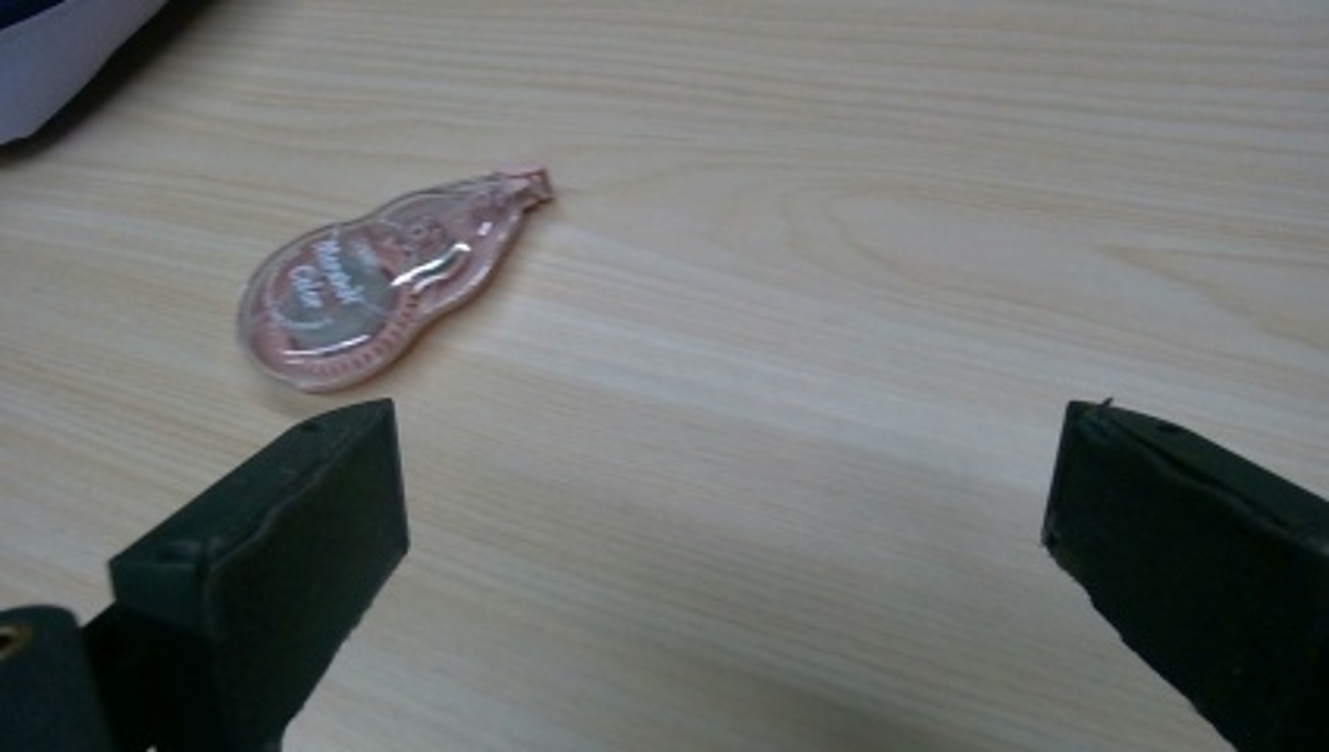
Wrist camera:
Query: Estimate the camera's range to the pink correction-tape dispenser. In centimetres, please. Reply in plain English.
Result: The depth is 17.6 cm.
Query: What's the end-to-end length of the pink correction-tape dispenser (centimetres)? Reply in plain English.
Result: 7.6 cm, roughly.
